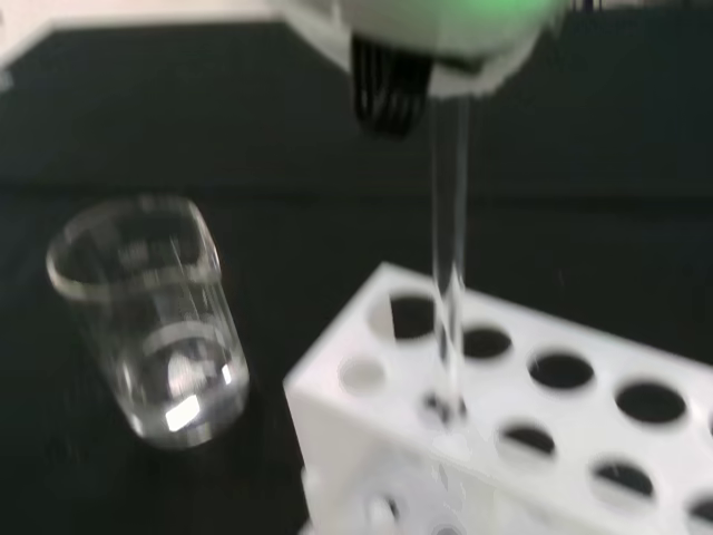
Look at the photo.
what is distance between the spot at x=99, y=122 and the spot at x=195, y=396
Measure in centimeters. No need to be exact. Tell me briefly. Around 38 cm.
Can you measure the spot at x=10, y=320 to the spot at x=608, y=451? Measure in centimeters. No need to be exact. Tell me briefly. That's roughly 36 cm.
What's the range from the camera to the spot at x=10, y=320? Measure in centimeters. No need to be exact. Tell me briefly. 42 cm.
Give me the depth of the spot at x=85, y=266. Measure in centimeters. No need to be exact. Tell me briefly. Approximately 32 cm.
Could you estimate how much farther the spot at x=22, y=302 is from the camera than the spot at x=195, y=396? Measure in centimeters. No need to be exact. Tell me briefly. The spot at x=22, y=302 is farther by 11 cm.
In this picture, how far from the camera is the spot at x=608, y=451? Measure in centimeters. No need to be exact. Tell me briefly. The depth is 20 cm.
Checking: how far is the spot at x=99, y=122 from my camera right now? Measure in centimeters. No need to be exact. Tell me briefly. Its depth is about 61 cm.
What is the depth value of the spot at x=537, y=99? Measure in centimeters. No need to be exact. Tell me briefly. About 55 cm.
